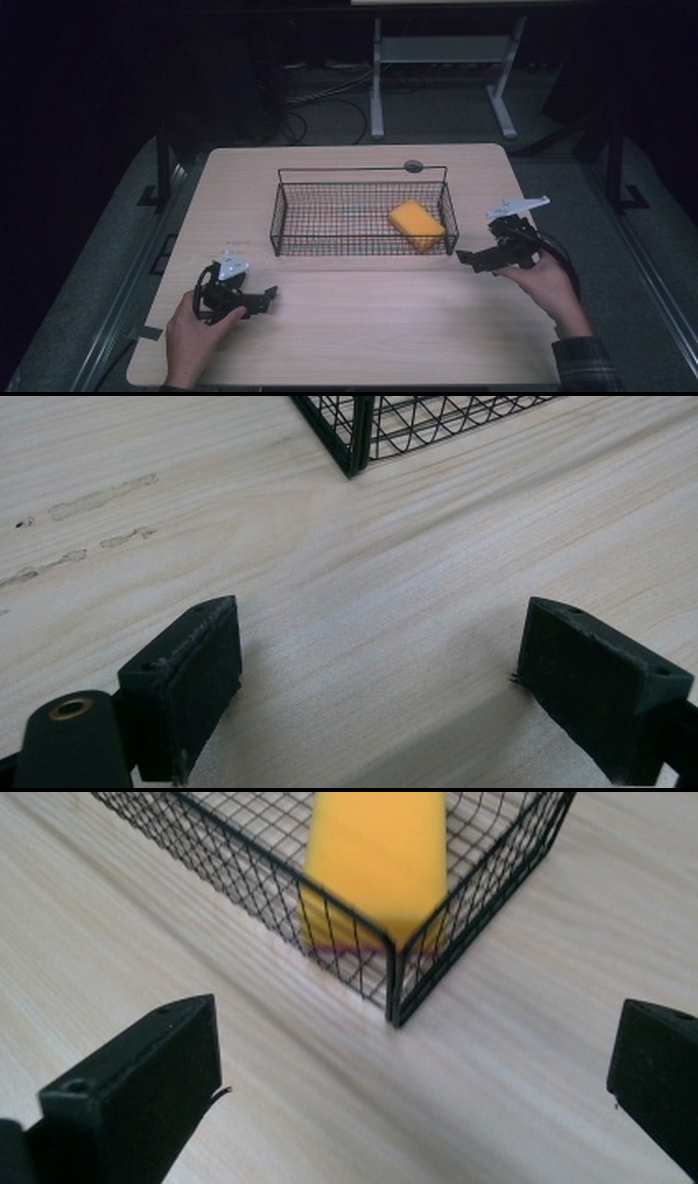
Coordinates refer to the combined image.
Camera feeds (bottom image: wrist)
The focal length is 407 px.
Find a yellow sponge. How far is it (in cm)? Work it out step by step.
Pixel: (379, 843)
Edges: (307, 853), (445, 853)
Apparent size = 445 − 307 = 138 px
Actual size ≈ 6.8 cm
Depth = focal length × actual size ÷ apparent size = 407 × 6.8 ÷ 138 = 20.1 cm
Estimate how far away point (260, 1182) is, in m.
0.163
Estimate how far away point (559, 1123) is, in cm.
17.1
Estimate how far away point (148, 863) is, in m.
0.238
